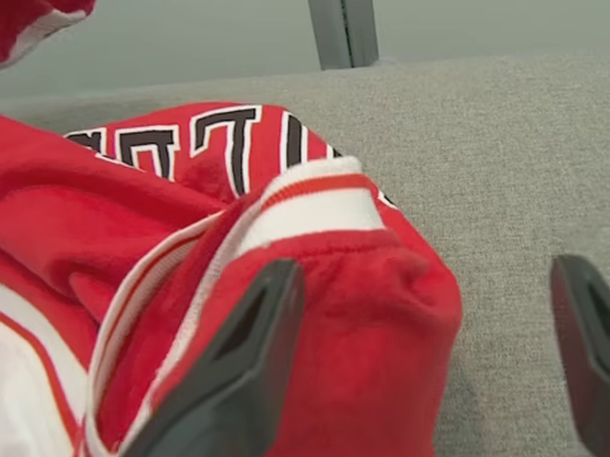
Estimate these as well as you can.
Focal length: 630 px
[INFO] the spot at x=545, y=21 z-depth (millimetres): 675
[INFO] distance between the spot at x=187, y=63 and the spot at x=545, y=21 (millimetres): 407
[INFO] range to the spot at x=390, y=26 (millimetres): 703
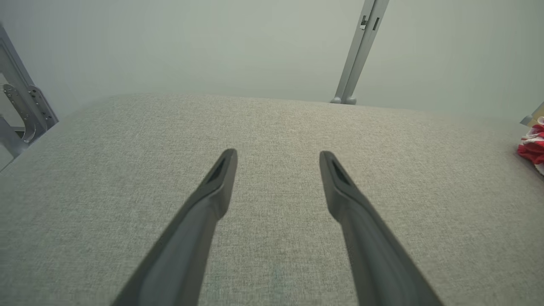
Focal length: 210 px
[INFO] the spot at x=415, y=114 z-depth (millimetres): 418
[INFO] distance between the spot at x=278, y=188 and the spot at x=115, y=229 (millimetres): 152
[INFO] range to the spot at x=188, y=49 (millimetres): 524
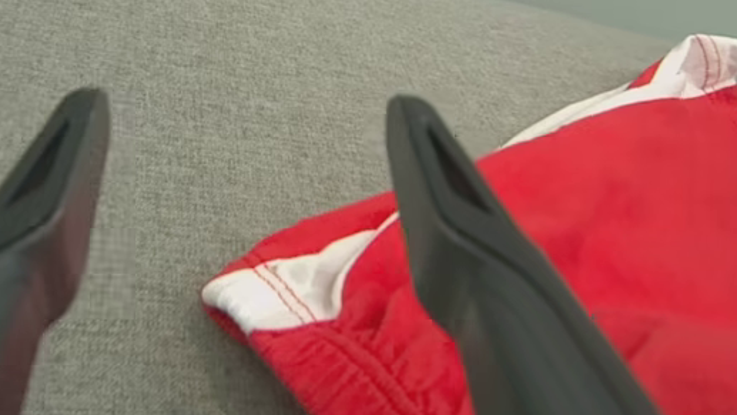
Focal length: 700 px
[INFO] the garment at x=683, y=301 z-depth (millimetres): 258
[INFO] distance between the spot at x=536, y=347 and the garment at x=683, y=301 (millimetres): 199
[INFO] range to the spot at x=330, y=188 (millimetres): 226
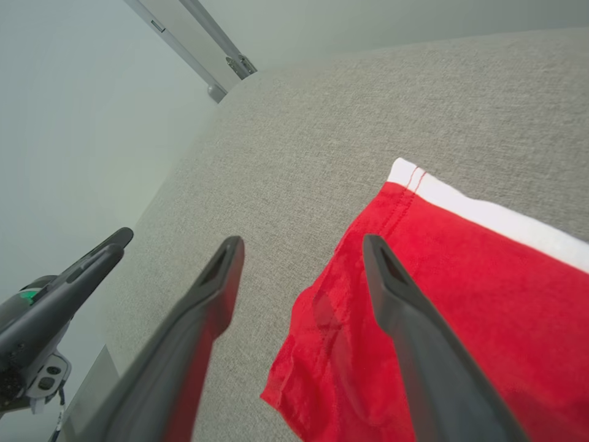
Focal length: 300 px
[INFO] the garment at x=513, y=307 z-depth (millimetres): 148
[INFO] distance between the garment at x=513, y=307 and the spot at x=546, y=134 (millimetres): 106
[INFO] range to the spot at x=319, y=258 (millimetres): 232
